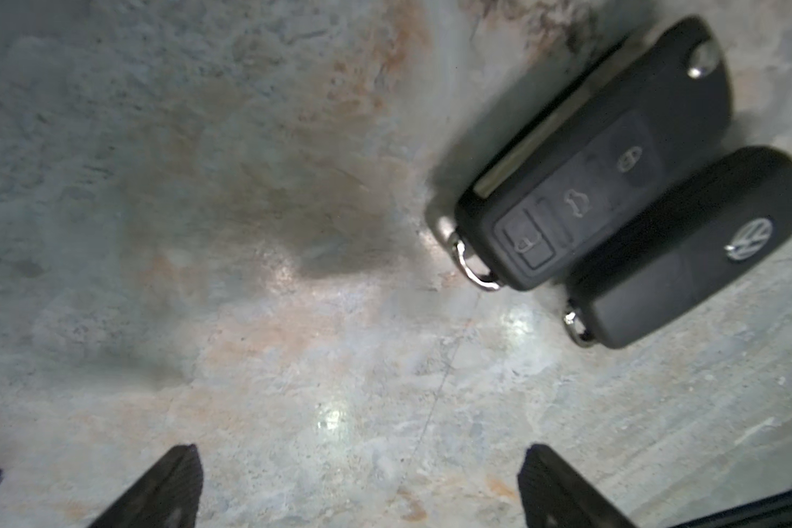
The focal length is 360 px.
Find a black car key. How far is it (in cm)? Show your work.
Position in the image: (627, 136)
Endpoints: (555, 110), (635, 215)
Size in the image = √((635 − 555)² + (215 − 110)²) = 132 px
Actual size ≈ 3.2 cm
Depth = focal length × actual size / size in the image = 360 × 3.2 / 132 = 8.7 cm
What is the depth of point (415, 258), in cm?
10.4
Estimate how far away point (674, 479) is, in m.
0.200
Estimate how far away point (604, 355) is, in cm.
14.0
